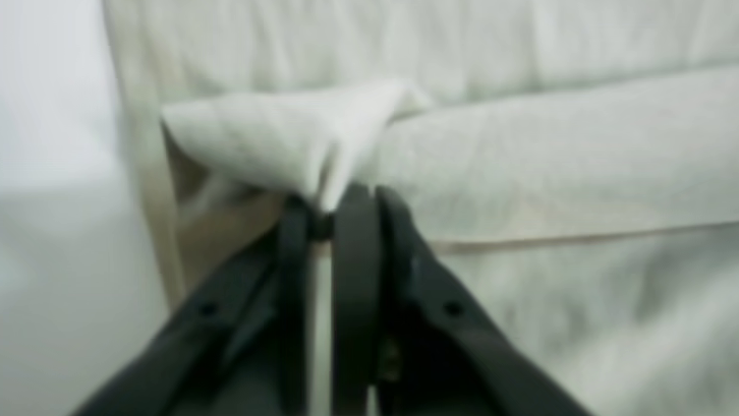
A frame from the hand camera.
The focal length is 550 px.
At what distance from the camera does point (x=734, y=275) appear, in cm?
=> 14.5 cm.
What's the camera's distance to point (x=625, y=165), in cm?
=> 14.4 cm.
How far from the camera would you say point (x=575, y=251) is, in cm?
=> 14.4 cm.
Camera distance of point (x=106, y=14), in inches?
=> 6.2 in.
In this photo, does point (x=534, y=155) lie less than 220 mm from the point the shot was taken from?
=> Yes.
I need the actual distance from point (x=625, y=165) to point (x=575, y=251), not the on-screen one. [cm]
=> 2.5 cm.
